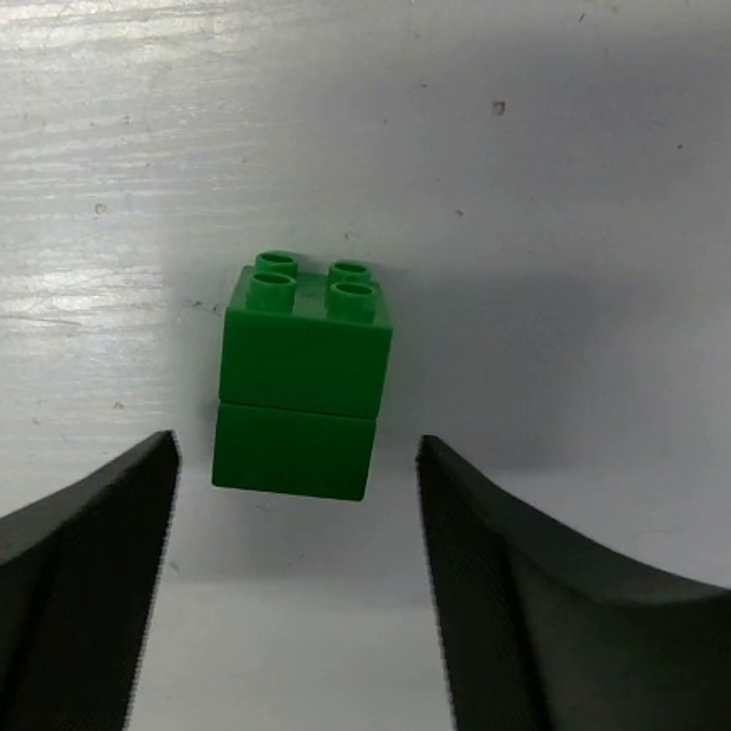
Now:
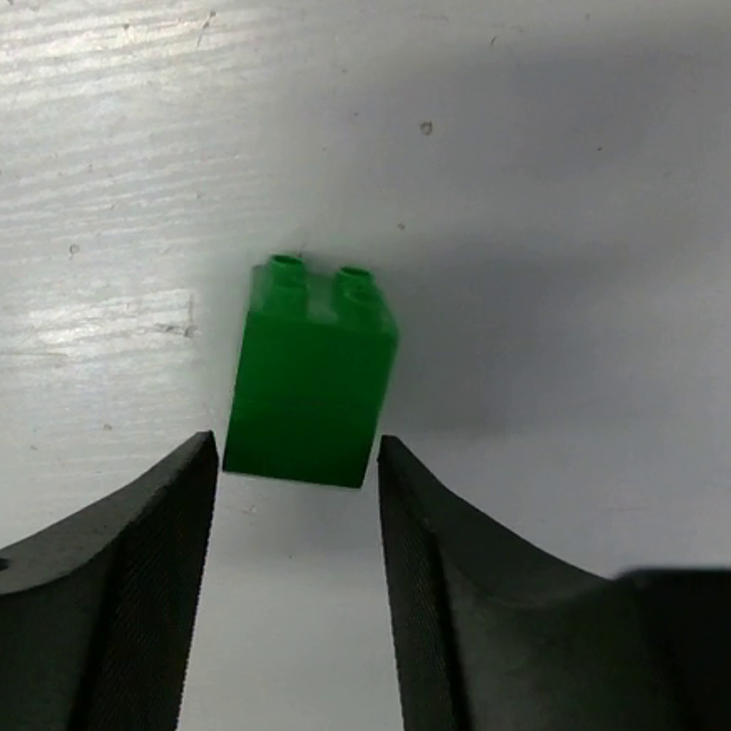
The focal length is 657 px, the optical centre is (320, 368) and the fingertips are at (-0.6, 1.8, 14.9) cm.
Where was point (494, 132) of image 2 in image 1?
[569, 120]
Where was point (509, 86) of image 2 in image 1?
[592, 70]
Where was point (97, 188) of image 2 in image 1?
[132, 143]
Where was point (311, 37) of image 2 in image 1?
out of view
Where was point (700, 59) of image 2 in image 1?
out of view
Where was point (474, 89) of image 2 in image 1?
[554, 70]
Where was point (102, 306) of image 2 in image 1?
[126, 274]
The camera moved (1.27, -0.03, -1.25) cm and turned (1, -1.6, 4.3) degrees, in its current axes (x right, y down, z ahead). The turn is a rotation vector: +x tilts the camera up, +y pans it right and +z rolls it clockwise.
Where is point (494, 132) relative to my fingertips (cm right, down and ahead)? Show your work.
Match in image 1: (569, 120)
Lens distortion: small
With the camera's turn undone = (569, 120) rotated by (-1, 1.6, -4.3) degrees = (569, 112)
Shift in x = 569 − 494 = 75 px
Pixels from centre = 569 − 320 = 249 px
Depth = (focal length × move right − pixels from centre × move ahead) ÷ shift = (657 × 1.27 − 249 × (-1.25)) ÷ 75 = (834.39 − (-311.25)) ÷ 75 = 1145.64 ÷ 75 = 15.3 cm
Right of the camera = (x − centre x) × depth ÷ focal length = (494 − 320) × 15.3 ÷ 657 = 4.1 cm
Down from the camera = (y − centre y) × depth ÷ focal length = (132 − 368) × 15.3 ÷ 657 = -5.5 cm
Offset = (right, down, depth) − fingertips = (4.1, -5.5, 15.3) − (-0.6, 1.8, 14.9) = (4.7, -7.3, 0.4) cm
Between the fingers? no
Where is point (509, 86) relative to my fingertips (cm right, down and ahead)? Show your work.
Match in image 1: (592, 70)
Lens distortion: small
With the camera's turn undone = (592, 70) rotated by (-1, 1.6, -4.3) degrees = (589, 60)
Shift in x = 589 − 509 = 80 px
Pixels from centre = 589 − 320 = 269 px
Depth = (focal length × move right − pixels from centre × move ahead) ÷ shift = (657 × 1.27 − 269 × (-1.25)) ÷ 80 = (834.39 − (-336.25)) ÷ 80 = 1170.64 ÷ 80 = 14.6 cm
Right of the camera = (x − centre x) × depth ÷ focal length = (509 − 320) × 14.6 ÷ 657 = 4.2 cm
Down from the camera = (y − centre y) × depth ÷ focal length = (86 − 368) × 14.6 ÷ 657 = -6.3 cm
Offset = (right, down, depth) − fingertips = (4.2, -6.3, 14.6) − (-0.6, 1.8, 14.9) = (4.8, -8.1, -0.3) cm
Between the fingers? no
